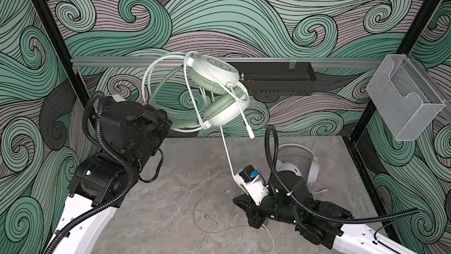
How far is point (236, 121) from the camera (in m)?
1.227
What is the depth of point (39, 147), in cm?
84.5
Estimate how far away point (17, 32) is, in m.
0.752
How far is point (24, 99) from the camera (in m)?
0.780
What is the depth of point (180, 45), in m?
0.960
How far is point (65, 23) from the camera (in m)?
0.888
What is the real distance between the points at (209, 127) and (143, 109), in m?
0.174
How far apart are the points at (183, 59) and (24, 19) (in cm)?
60.3
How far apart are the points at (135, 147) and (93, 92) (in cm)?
79.6
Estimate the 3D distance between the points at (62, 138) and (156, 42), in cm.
49.0
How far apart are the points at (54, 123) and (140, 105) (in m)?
0.648
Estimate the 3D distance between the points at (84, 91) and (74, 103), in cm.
6.7
